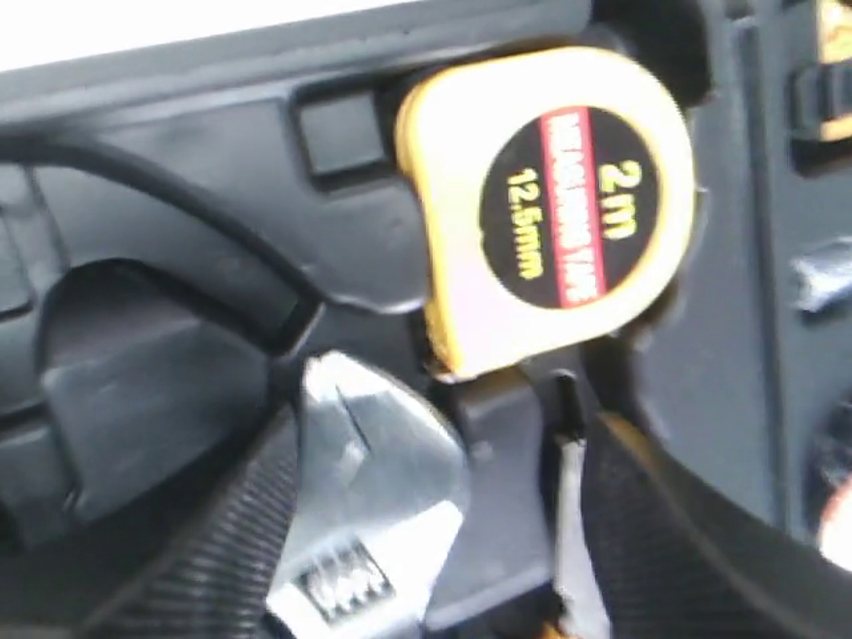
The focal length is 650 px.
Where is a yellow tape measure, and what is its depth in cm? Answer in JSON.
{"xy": [553, 200], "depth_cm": 13.6}
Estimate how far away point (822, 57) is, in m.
0.16
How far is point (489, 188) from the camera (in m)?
0.13
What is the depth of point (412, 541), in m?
0.14
